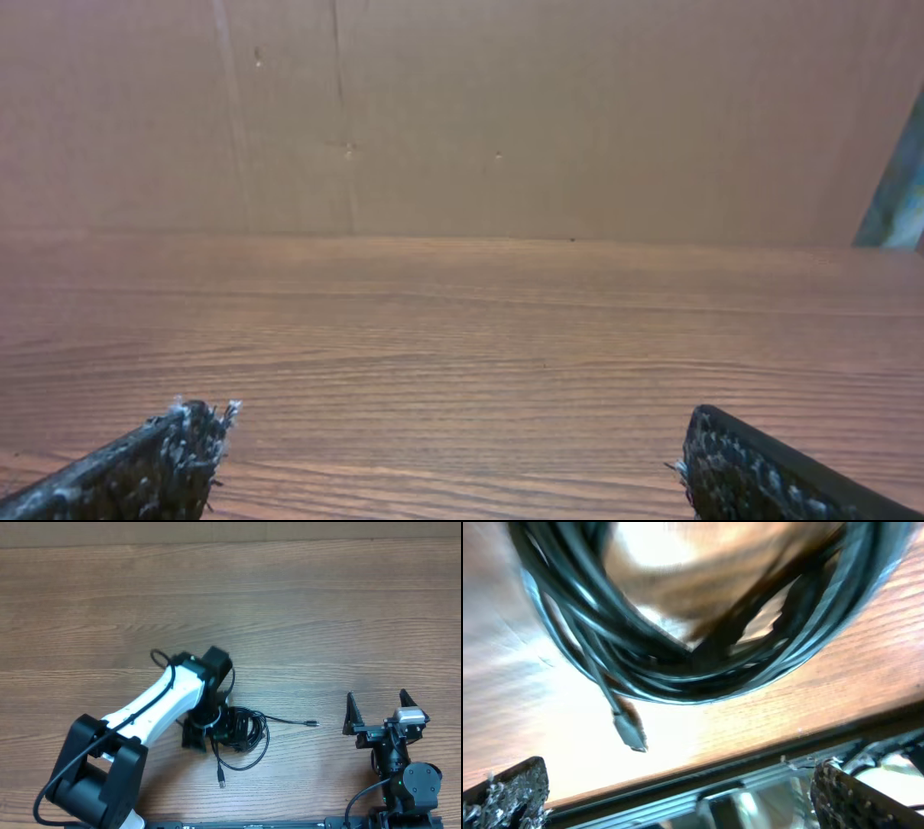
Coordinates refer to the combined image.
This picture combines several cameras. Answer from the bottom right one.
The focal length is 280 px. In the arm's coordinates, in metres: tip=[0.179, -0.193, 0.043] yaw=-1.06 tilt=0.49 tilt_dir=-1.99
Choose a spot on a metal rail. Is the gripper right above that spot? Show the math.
Metal rail: at (751, 786)
Going straight down, the gripper lands at: (655, 692)
Error right in the image ≈ 0.082 m
Error up in the image ≈ -0.174 m
Image right, in the arm's axes = (cos(yaw), sin(yaw)) = (cos(-1.06), sin(-1.06)) = (0.489, -0.872)
Image up, in the arm's axes = (-sin(yaw), cos(yaw)) = (0.872, 0.489)
Move = error right × image right + error up × image up = 0.082 × (0.489, -0.872) + (-0.174) × (0.872, 0.489) = (-0.112, -0.157) m
Target = tip + move = (0.179, -0.193) + (-0.112, -0.157) = (0.067, -0.350) m
Length of the move = √((-0.112)² + (-0.157)²) = 0.193 m
Lined up (within 0.02 m)? 0.193 ≥ 0.02, so no
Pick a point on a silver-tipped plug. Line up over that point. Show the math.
Silver-tipped plug: at (629, 729)
Going straight down, the gripper lands at: (655, 692)
Error right in the image ≈ -0.015 m
Error up in the image ≈ -0.056 m
Image right, in the arm's axes = (cos(yaw), sin(yaw)) = (cos(-1.06), sin(-1.06)) = (0.489, -0.872)
Image up, in the arm's axes = (-sin(yaw), cos(yaw)) = (0.872, 0.489)
Move = error right × image right + error up × image up = -0.015 × (0.489, -0.872) + (-0.056) × (0.872, 0.489) = (-0.056, -0.014) m
Target = tip + move = (0.179, -0.193) + (-0.056, -0.014) = (0.123, -0.207) m
Length of the move = √((-0.056)² + (-0.014)²) = 0.058 m
Lined up before moving (within 0.02 m)? 0.058 ≥ 0.02, so no
